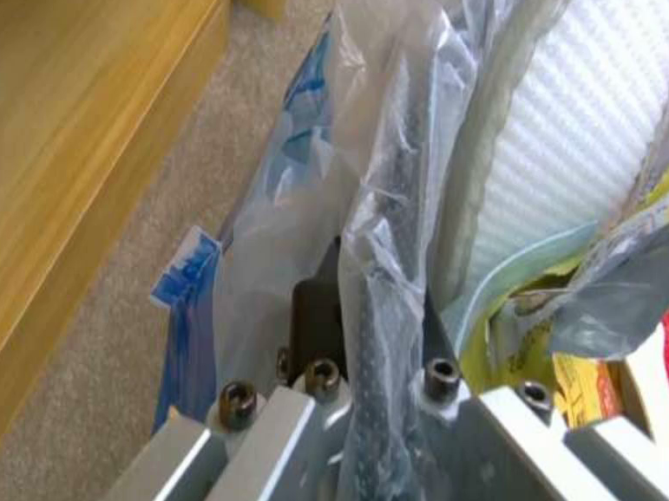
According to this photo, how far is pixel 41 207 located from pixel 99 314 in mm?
107

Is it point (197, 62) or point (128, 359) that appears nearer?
point (128, 359)

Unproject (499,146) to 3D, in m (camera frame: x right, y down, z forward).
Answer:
(0.053, -0.025, 0.140)

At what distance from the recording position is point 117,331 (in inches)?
17.37

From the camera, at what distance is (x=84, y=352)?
1.395 feet

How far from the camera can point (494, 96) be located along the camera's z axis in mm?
138

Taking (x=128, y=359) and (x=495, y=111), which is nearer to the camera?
(x=495, y=111)

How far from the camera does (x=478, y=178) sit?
0.145 meters

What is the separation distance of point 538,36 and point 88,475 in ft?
1.469

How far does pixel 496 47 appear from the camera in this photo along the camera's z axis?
0.137 meters

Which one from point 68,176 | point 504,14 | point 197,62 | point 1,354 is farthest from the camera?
point 197,62

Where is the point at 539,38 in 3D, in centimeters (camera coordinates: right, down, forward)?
(6.2, -4.8, 13.3)

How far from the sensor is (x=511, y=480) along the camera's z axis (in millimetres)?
78

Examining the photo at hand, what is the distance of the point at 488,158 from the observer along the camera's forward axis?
0.142 m

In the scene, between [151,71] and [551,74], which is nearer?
[551,74]

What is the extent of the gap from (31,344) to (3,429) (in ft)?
0.223

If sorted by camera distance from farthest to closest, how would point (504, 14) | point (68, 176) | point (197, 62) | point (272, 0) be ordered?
point (272, 0), point (197, 62), point (68, 176), point (504, 14)

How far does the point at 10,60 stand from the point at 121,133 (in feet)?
0.408

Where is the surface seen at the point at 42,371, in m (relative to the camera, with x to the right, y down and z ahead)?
(-0.294, 0.092, 0.406)

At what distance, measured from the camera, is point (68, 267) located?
1.275ft

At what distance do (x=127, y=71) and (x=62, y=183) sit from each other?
0.119m

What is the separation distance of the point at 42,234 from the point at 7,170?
61 mm

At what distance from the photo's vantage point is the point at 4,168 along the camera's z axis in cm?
37.8
